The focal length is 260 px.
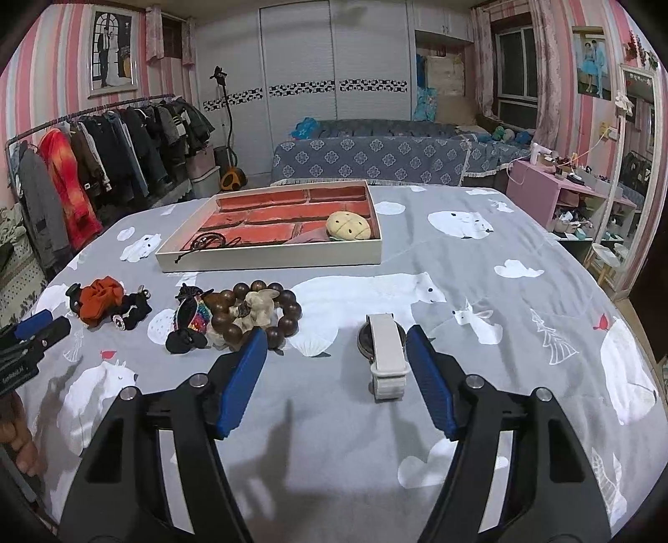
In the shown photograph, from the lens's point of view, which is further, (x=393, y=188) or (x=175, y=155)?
(x=175, y=155)

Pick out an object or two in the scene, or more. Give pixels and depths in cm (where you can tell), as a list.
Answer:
- pink shelf (560, 196)
- white-strapped watch (386, 353): 17.1 cm
- blue cover (376, 155): 146.4 cm
- brown bead bracelet (255, 311)

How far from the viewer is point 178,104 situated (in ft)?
5.850

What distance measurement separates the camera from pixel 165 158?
1.753 m

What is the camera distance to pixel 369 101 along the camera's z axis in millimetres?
2902

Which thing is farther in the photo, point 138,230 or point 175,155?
point 175,155

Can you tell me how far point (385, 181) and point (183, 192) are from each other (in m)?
1.973

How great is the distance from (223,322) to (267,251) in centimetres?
11.8

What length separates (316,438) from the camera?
150 millimetres

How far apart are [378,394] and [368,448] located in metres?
0.041

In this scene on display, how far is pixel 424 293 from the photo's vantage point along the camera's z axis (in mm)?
260

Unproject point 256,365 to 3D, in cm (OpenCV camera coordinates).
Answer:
(-3.2, 4.2, 9.9)

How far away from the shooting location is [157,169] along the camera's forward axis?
1.525 meters

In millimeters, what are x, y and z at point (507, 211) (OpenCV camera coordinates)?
(338, -105, 410)

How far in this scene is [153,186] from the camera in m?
1.599

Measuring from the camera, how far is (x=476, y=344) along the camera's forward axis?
0.201 meters

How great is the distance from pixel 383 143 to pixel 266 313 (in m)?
1.476

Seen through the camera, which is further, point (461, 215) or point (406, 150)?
point (406, 150)
